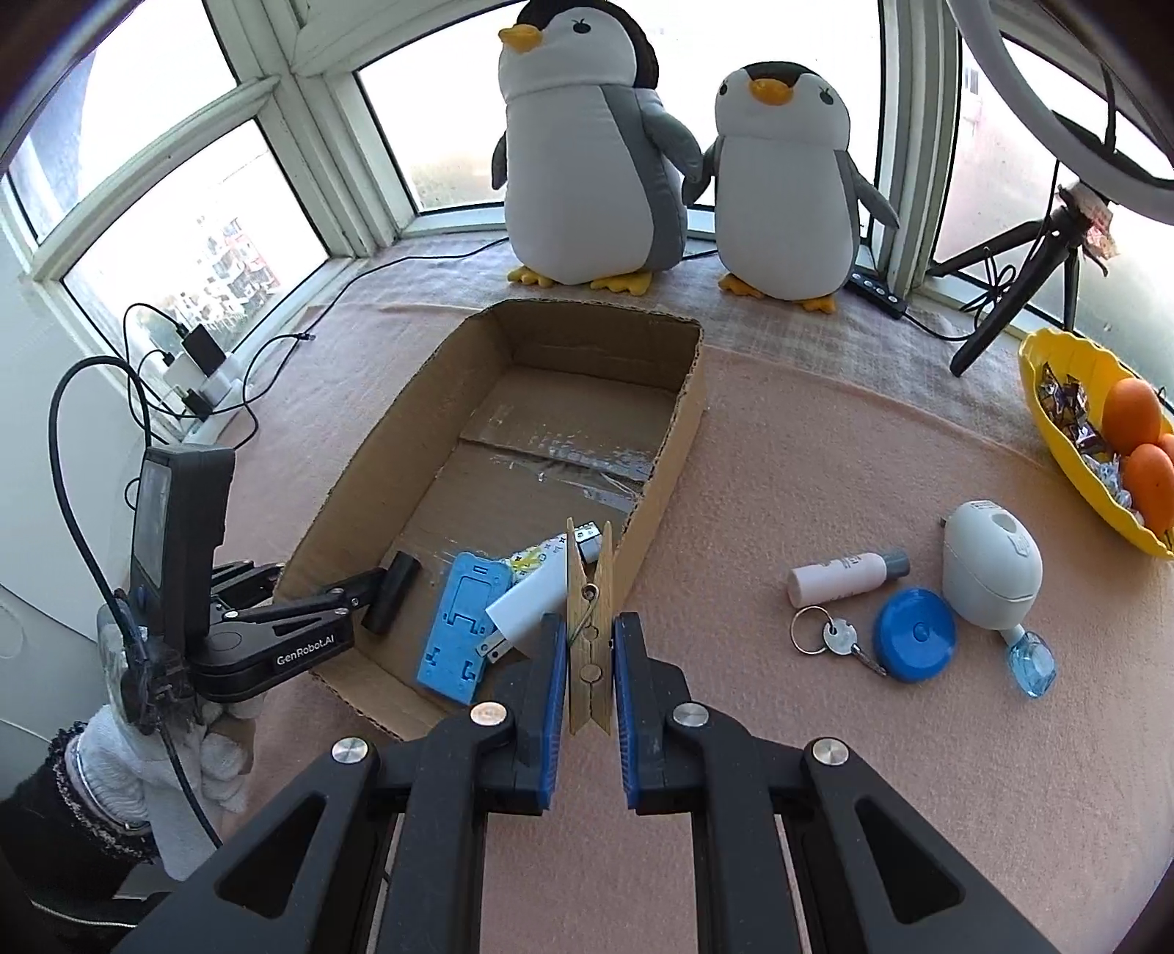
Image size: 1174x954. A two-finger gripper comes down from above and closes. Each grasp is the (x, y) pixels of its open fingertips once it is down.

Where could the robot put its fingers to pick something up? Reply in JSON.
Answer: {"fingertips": [[834, 546], [861, 616]]}

